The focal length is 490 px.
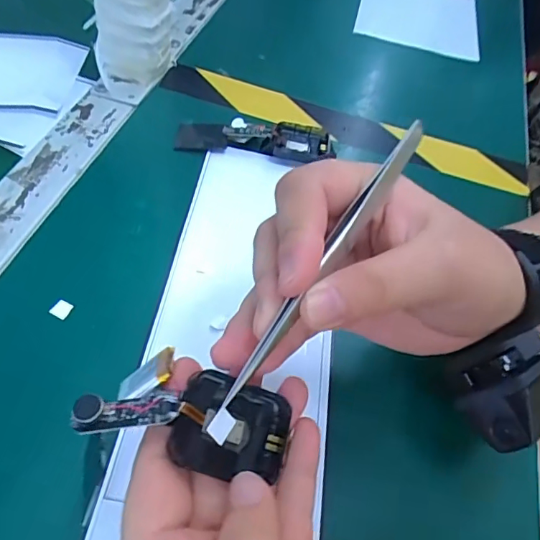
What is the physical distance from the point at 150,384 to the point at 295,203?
80mm

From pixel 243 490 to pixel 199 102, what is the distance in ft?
1.015

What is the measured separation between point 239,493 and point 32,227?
0.211 m

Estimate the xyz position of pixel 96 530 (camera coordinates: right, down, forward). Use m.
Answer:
(-0.072, 0.109, 0.201)

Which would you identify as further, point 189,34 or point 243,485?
point 189,34

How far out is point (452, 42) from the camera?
707 mm

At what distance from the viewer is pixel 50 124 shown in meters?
0.345

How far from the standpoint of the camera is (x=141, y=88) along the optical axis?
37.9 cm

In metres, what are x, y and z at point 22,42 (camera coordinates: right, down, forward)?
(-0.202, -0.186, 0.397)

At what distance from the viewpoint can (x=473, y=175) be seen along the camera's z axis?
0.373 m

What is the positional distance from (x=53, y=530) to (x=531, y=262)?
0.827ft

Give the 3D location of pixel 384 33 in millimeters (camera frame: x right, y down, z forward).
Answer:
(164, -338, 708)

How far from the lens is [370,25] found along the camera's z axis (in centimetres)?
69.2

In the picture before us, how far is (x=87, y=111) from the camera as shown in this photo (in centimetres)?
35.3

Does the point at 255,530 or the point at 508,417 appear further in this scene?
the point at 508,417

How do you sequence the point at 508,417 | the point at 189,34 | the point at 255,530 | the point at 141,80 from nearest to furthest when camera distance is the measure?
the point at 255,530 → the point at 508,417 → the point at 141,80 → the point at 189,34

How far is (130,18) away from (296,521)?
13.07 inches

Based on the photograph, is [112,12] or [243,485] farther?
[112,12]

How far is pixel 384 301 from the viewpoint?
163 mm

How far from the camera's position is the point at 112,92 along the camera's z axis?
363 mm

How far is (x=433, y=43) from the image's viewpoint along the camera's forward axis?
2.317 feet

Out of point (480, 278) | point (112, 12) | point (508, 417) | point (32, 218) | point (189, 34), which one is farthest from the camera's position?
point (189, 34)

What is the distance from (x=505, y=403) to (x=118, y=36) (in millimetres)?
341
